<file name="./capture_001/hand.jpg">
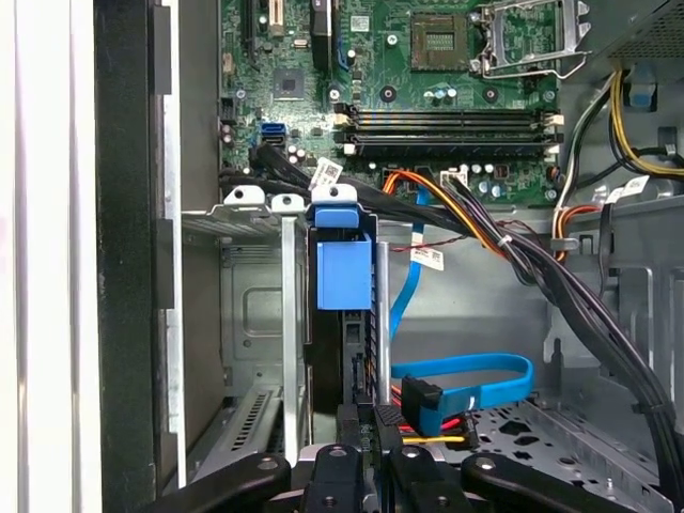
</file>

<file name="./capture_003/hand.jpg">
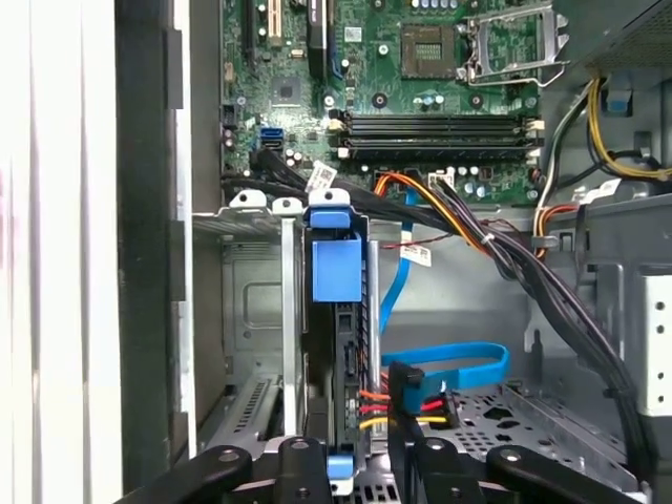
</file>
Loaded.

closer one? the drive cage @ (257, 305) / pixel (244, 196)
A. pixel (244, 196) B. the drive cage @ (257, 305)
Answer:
A. pixel (244, 196)
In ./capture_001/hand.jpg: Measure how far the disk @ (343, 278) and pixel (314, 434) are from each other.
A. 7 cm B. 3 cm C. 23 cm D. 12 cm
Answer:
A. 7 cm
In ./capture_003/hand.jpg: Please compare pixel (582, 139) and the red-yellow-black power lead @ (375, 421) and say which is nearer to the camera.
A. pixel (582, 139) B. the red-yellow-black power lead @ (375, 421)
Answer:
B. the red-yellow-black power lead @ (375, 421)
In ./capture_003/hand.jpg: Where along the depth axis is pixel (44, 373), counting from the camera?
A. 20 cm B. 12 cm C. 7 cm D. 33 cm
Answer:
D. 33 cm
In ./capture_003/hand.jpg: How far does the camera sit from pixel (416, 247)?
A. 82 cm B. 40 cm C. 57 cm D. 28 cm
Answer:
D. 28 cm
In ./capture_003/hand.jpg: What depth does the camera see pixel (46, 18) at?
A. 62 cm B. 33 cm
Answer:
B. 33 cm
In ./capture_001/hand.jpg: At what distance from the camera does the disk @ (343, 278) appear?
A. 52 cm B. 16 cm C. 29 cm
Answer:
B. 16 cm
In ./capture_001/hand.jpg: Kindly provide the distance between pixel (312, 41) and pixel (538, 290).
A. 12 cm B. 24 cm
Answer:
B. 24 cm
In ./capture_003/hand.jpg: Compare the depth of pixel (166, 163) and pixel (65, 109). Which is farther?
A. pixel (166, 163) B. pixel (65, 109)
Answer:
B. pixel (65, 109)
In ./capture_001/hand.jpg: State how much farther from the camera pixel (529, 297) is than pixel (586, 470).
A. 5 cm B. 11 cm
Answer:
B. 11 cm
